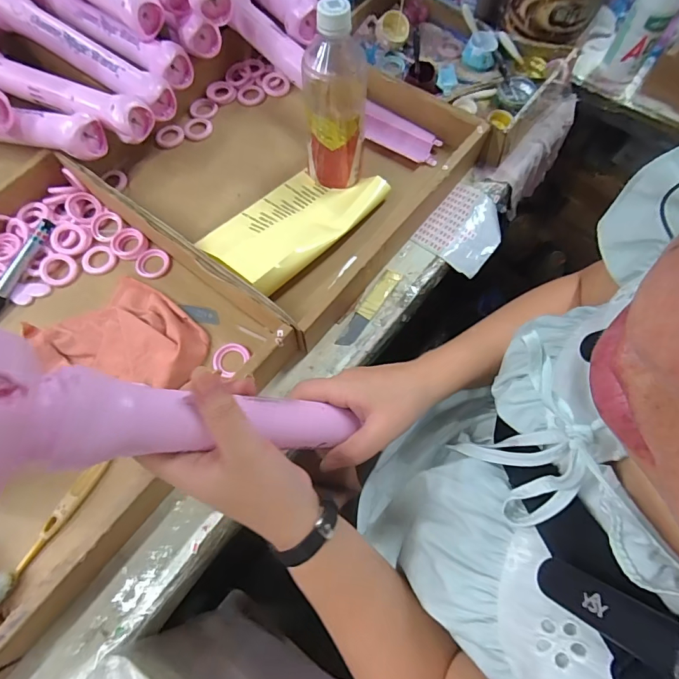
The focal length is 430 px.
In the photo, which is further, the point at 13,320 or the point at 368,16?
the point at 368,16

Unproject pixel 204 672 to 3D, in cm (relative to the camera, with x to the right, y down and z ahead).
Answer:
(-12.7, 31.3, 40.2)

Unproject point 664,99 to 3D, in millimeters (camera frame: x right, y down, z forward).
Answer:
(437, -323, 576)

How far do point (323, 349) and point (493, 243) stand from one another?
0.244 metres

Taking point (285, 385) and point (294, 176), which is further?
point (294, 176)

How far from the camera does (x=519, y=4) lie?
56.7 cm

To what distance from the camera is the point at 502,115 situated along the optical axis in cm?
56.0

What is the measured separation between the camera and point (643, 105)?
597mm

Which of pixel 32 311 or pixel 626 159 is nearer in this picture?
pixel 32 311

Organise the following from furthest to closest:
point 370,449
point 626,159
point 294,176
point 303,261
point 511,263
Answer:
point 511,263, point 626,159, point 294,176, point 303,261, point 370,449

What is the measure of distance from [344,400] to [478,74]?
0.546m

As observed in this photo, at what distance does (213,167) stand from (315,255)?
19.6 cm

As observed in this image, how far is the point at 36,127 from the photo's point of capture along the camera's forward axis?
468 millimetres

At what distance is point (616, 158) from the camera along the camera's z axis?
33.01 inches

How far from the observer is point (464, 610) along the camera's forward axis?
25.4 cm

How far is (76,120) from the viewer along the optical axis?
17.95 inches

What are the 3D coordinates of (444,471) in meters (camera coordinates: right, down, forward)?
(0.077, 0.097, 0.315)

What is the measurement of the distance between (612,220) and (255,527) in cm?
29.6

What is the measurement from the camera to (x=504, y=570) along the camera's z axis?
24.2 cm

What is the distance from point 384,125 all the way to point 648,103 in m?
0.370

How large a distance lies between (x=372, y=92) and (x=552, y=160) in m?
0.303

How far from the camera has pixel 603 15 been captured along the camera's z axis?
2.121 ft

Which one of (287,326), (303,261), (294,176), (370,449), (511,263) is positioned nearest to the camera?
(370,449)
